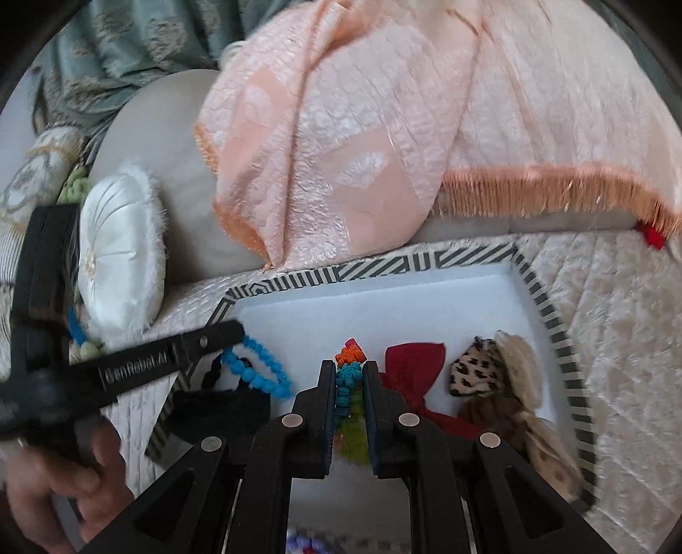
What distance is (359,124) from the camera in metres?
0.244

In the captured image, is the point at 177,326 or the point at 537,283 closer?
the point at 537,283

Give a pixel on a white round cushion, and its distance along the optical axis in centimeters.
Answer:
(124, 260), 34.0 centimeters

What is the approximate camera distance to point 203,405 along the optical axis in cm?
18.0

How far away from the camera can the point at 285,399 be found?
194mm

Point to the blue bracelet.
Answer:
[264,371]

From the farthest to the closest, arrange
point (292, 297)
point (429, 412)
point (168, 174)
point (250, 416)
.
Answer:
point (168, 174)
point (292, 297)
point (250, 416)
point (429, 412)

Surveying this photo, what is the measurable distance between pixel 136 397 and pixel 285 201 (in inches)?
14.10

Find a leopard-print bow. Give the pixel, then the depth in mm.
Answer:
[477,375], 160 mm

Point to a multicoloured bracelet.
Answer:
(345, 377)

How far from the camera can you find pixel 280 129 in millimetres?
268

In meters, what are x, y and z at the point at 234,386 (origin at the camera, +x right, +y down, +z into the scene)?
(-0.108, 0.084, 0.238)

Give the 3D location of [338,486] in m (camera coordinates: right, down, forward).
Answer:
(-0.003, 0.122, 0.145)

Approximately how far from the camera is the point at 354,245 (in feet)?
1.065

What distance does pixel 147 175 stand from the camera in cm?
36.5

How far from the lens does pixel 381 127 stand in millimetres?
234

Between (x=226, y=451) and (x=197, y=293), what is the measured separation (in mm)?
473

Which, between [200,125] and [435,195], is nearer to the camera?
[435,195]

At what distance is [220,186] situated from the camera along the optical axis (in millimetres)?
312

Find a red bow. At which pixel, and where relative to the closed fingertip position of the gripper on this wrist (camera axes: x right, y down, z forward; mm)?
(415,362), offset (49, 5, 45)

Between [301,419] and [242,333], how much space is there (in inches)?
4.85

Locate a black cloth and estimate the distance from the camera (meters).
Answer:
(222, 411), 0.171 meters

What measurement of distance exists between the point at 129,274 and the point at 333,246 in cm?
36.4
